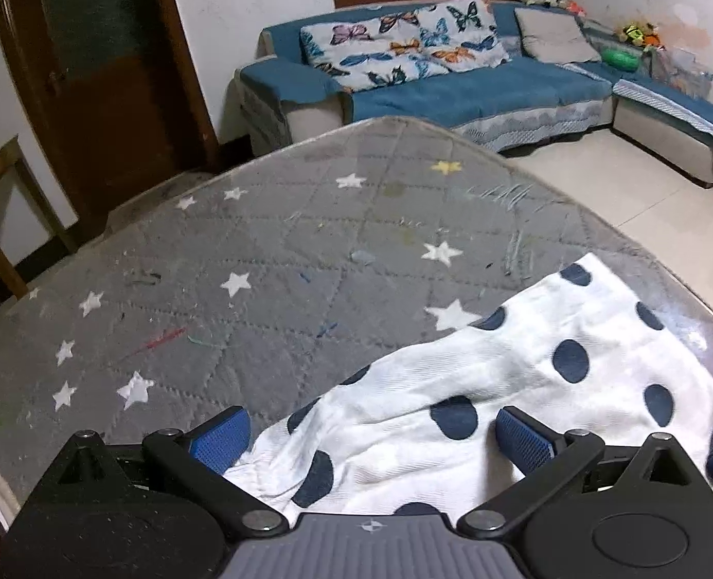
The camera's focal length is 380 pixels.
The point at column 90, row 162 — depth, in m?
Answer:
1.693 m.
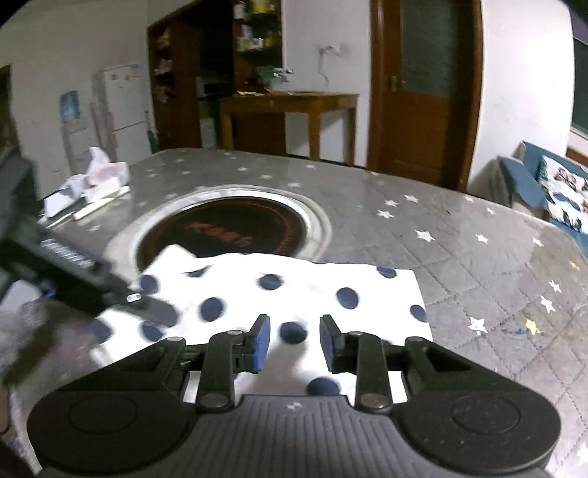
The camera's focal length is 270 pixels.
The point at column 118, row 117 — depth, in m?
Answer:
2.491 m.
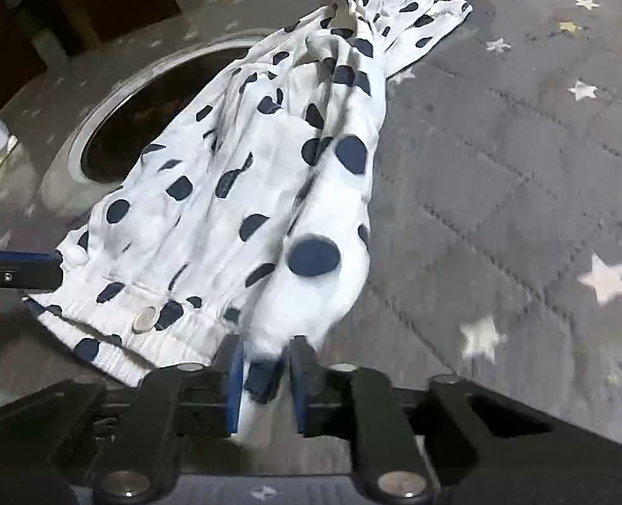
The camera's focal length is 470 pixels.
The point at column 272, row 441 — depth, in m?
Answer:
0.201 m.
